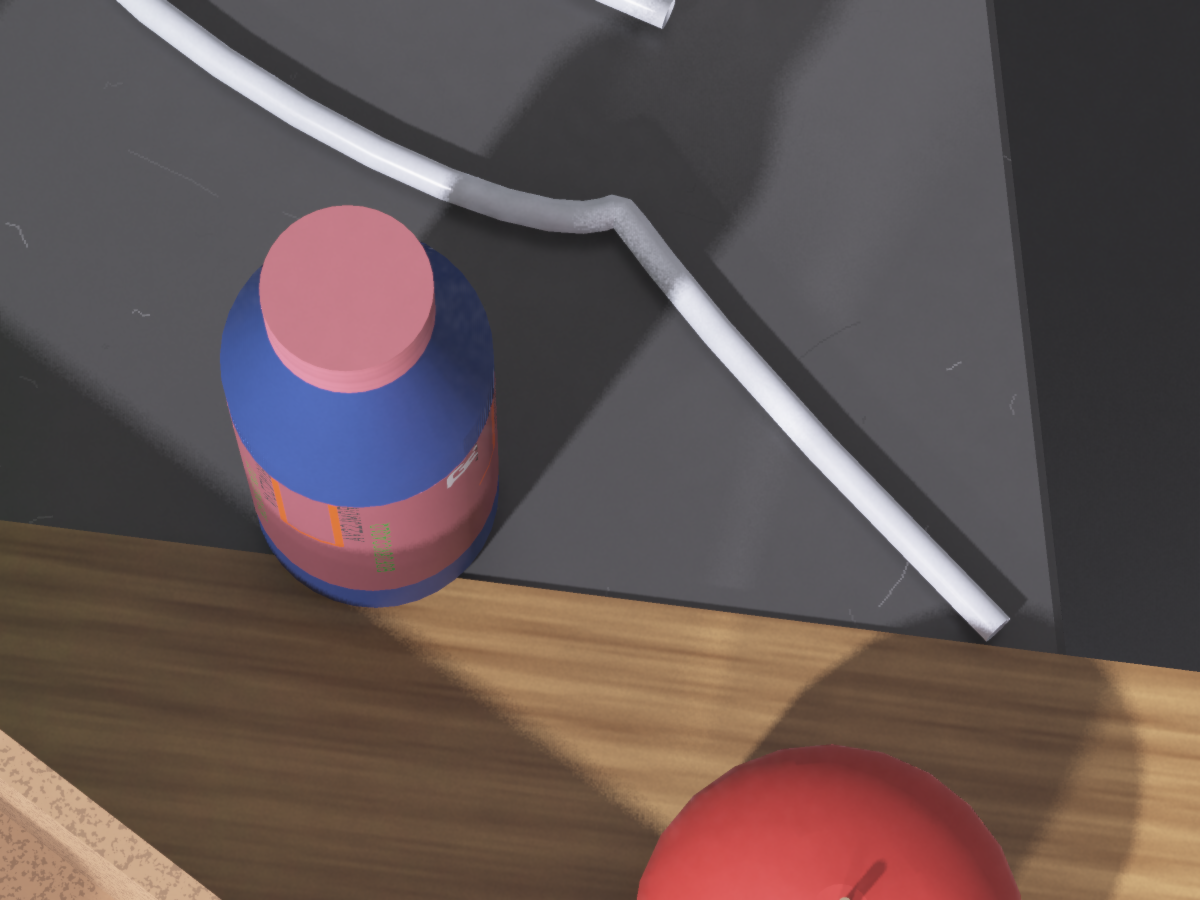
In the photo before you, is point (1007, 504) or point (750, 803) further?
point (1007, 504)

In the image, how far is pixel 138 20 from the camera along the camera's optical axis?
33.27 inches

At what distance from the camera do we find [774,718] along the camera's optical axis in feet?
2.637

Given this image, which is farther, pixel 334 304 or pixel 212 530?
pixel 212 530

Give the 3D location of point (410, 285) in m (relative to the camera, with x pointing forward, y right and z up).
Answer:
(0.688, -0.033, 0.028)

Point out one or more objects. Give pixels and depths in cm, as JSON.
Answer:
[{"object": "bottle", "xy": [364, 408], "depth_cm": 70.3}]

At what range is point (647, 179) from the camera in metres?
0.837

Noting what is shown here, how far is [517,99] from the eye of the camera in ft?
2.760

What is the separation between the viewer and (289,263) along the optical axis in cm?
68.9

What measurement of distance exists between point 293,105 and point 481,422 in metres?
0.126

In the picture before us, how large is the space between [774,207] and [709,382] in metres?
0.041

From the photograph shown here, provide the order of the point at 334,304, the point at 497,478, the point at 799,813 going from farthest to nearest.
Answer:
the point at 497,478
the point at 799,813
the point at 334,304

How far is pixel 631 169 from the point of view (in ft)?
2.748

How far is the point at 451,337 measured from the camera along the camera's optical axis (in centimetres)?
71.1

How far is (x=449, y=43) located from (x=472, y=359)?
144 mm

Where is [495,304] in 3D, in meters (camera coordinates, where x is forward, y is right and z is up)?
(0.829, -0.022, 0.030)

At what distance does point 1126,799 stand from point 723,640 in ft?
0.284

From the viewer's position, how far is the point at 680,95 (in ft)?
2.763
